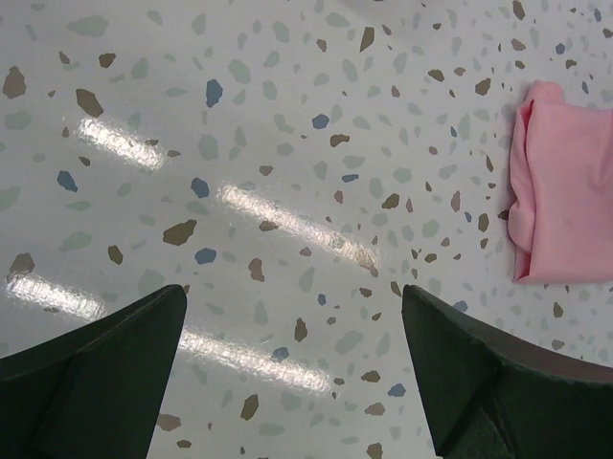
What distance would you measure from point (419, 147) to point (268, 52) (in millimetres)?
159

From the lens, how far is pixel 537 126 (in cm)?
37.6

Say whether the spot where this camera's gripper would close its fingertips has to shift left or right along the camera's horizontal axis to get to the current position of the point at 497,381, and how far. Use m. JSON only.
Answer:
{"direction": "right", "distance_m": 0.045}

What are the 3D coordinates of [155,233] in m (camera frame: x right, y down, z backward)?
(-0.113, 0.001, -0.268)

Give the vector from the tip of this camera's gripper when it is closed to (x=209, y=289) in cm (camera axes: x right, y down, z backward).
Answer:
(-7.0, 1.9, -13.4)

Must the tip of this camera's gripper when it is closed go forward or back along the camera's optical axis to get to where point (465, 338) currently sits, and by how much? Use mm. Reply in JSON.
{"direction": "back", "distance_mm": 57}

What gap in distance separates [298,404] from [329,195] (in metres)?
0.176

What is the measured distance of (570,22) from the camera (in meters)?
0.423

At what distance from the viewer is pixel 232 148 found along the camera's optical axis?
0.944 feet

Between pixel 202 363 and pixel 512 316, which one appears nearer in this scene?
pixel 202 363

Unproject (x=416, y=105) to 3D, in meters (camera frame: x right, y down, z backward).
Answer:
(0.097, -0.119, -0.348)

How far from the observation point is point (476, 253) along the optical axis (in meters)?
0.374

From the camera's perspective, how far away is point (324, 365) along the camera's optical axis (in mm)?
315

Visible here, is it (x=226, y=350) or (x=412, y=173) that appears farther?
(x=412, y=173)

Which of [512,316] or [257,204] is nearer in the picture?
[257,204]

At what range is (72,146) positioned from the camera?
0.819 ft

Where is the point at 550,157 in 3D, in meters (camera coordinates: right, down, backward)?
(0.249, -0.079, -0.387)

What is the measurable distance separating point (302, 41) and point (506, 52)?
229 millimetres

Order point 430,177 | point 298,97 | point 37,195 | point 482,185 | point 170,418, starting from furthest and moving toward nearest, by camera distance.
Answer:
1. point 482,185
2. point 430,177
3. point 298,97
4. point 170,418
5. point 37,195

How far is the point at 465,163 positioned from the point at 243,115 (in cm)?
22.0

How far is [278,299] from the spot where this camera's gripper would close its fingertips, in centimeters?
15.7

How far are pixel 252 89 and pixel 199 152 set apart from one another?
0.066m

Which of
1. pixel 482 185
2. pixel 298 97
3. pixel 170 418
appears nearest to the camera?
pixel 170 418

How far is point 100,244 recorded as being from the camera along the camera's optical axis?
256 millimetres

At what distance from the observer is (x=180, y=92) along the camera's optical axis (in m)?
0.274

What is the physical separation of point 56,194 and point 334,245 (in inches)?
8.13

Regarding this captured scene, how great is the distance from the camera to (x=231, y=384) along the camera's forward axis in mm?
288
